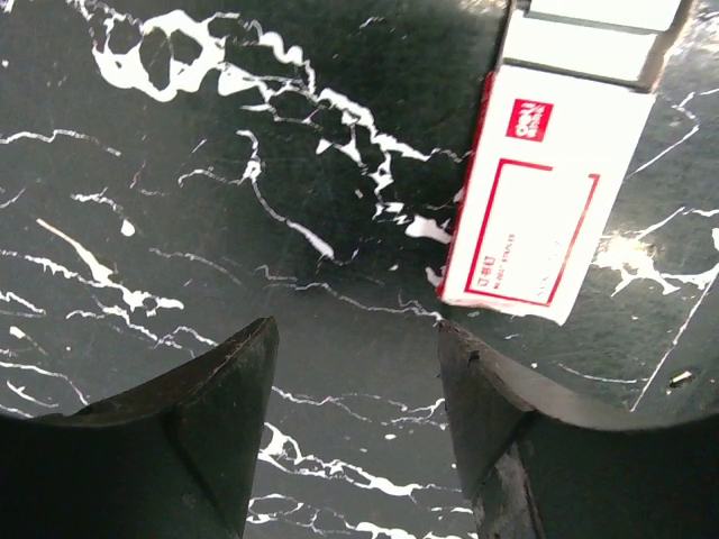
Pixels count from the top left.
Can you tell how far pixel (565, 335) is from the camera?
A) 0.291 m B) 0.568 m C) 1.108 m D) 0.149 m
D) 0.149 m
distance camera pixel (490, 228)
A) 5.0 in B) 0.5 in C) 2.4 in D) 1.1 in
A) 5.0 in
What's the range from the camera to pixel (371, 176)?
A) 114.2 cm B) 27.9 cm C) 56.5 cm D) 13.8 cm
D) 13.8 cm
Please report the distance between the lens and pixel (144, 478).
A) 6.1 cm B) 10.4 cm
A) 6.1 cm
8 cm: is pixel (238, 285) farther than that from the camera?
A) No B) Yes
B) Yes
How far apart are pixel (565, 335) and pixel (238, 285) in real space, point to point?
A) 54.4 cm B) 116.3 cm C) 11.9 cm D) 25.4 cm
C) 11.9 cm
